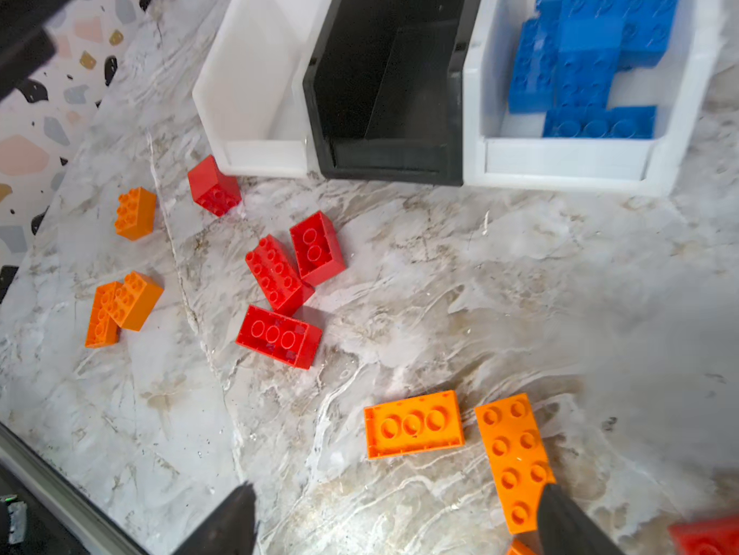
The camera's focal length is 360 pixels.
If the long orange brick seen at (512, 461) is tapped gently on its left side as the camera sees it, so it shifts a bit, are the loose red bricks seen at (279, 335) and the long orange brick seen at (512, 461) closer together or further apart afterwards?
Further apart.
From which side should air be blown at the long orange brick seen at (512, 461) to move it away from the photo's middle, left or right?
Left.
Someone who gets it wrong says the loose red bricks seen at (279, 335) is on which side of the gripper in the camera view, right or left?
Right.
